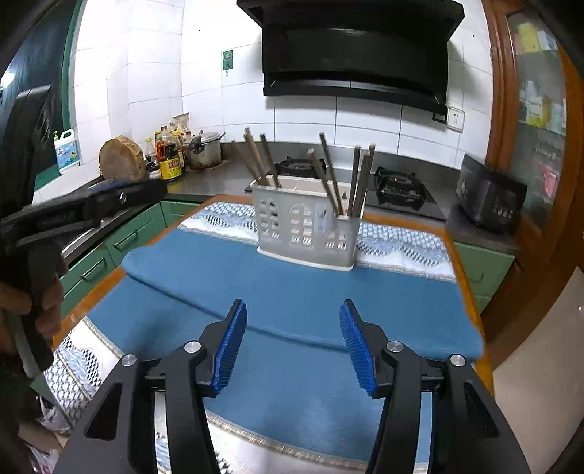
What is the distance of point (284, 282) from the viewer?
0.38 m

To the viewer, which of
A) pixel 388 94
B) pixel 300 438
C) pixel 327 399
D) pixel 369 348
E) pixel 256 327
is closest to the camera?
pixel 369 348

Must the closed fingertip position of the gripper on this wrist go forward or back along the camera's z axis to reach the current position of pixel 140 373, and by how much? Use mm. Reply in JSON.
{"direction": "back", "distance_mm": 74}

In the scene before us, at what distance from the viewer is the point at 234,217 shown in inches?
22.79

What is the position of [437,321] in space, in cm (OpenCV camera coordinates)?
(23.1, 11.5, 28.6)

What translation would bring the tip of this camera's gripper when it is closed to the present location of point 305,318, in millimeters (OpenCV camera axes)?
(20, 65, 188)

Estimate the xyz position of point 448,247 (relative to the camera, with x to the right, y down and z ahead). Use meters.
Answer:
(0.401, -0.003, 0.473)

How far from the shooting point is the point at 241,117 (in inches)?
43.30

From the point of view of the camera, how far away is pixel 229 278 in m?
0.39

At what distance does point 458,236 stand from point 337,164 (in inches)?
27.73

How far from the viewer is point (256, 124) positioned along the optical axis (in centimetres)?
110.6

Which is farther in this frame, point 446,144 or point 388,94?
point 446,144

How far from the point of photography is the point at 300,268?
410mm

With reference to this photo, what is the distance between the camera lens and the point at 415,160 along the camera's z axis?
93.5 centimetres

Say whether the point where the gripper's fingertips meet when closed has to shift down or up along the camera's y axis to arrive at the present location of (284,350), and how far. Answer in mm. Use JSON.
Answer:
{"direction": "down", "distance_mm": 101}

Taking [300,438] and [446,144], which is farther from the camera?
[446,144]

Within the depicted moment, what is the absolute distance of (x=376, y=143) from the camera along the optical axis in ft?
3.21

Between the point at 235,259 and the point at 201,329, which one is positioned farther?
the point at 235,259

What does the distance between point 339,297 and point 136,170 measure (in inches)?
40.35

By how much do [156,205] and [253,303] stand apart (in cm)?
83.7

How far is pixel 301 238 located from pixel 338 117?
881 mm

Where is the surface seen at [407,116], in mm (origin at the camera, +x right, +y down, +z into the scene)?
(564, -640, 846)

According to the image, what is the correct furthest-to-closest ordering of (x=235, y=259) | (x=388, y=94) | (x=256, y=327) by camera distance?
(x=388, y=94) > (x=235, y=259) > (x=256, y=327)

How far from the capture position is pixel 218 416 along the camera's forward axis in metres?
0.20

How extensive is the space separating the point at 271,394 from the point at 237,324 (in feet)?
0.64

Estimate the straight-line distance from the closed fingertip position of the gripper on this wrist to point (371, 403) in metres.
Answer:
0.19
